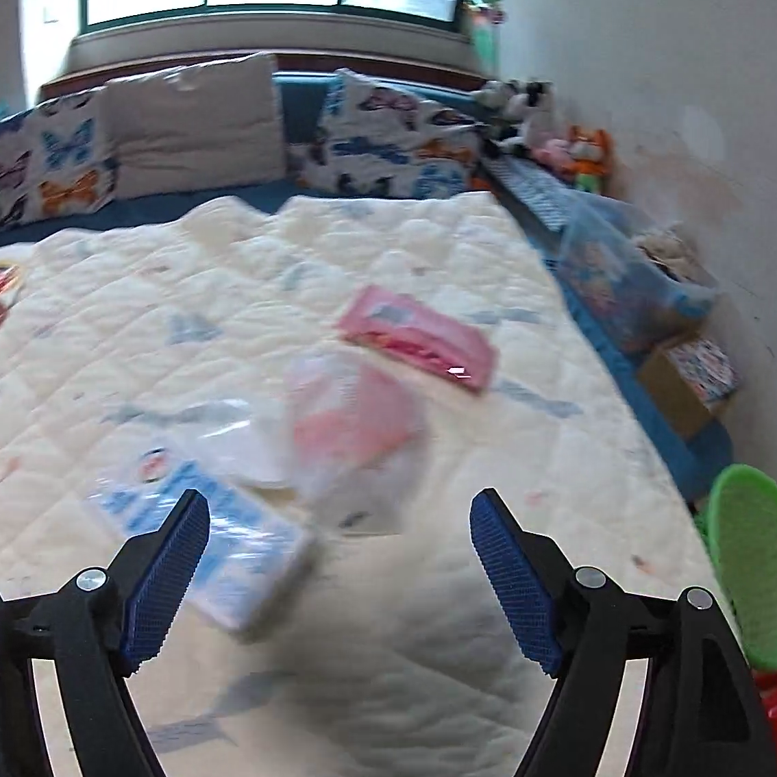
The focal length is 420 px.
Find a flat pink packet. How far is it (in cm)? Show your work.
Location: (417, 338)
Opposite edges: (350, 306), (494, 366)
Size in pixels = √((494 − 350)² + (366 − 306)²) = 156 px
Physical size ≈ 12.7 cm
Distance from the camera = focal length × physical size ÷ size in pixels = 420 × 12.7 ÷ 156 = 34.2 cm
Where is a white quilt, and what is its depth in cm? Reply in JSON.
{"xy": [407, 708], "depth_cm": 17.3}
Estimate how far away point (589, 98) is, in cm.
103.4
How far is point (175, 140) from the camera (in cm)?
116.2
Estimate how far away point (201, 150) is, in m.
1.197
